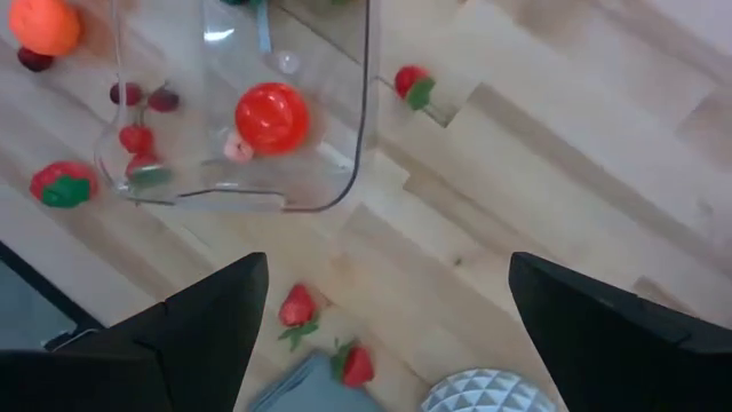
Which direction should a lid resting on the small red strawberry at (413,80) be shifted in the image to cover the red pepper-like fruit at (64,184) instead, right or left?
Left.
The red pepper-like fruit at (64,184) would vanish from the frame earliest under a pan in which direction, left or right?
Right.
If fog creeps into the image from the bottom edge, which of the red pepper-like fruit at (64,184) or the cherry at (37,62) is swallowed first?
The red pepper-like fruit.
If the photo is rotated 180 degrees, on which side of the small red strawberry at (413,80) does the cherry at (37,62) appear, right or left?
Right.
